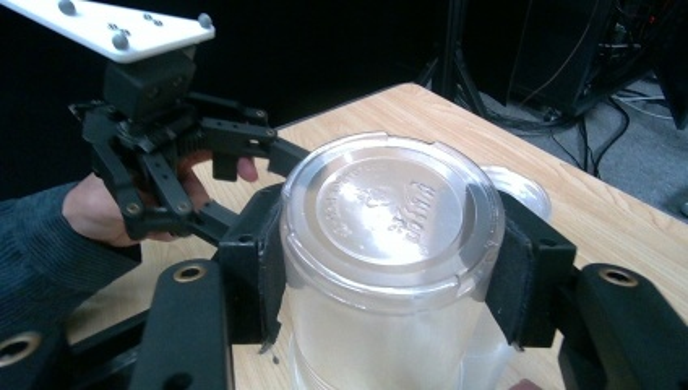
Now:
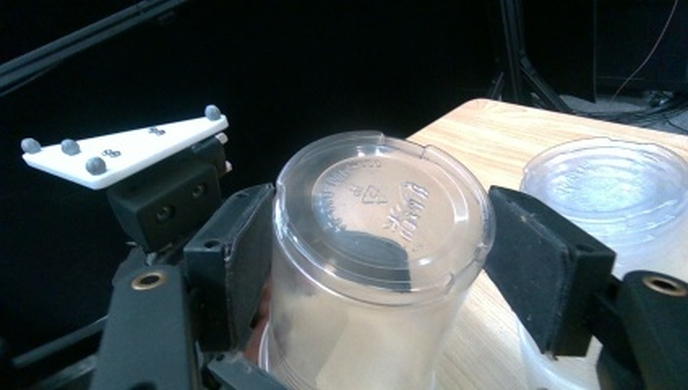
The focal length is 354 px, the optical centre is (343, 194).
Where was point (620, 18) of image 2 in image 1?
[541, 37]
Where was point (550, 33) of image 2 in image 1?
[485, 32]
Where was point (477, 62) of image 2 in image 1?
[418, 42]
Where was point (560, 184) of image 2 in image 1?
hidden
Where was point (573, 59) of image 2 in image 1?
[498, 62]
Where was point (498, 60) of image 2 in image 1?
[436, 46]
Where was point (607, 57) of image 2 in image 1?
[523, 68]
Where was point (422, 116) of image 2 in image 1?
[357, 82]
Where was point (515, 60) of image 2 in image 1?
[450, 50]
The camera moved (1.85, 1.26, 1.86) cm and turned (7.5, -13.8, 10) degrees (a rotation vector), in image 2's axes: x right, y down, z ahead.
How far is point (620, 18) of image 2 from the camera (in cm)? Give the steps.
In image 1: (541, 37)
Lens distortion: small
Without the rotation = (541, 37) rotated by (-7.5, 13.8, -10) degrees = (623, 25)
Parallax in y = 25 − 18 = 7 px, too small to triangulate
Depth ≈ 121.0 cm
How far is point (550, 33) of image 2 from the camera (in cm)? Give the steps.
In image 1: (485, 32)
Lens distortion: small
Without the rotation = (485, 32) rotated by (-7.5, 13.8, -10) degrees = (554, 38)
Parallax in y = 38 − 33 = 5 px, too small to triangulate
Depth ≈ 130.5 cm
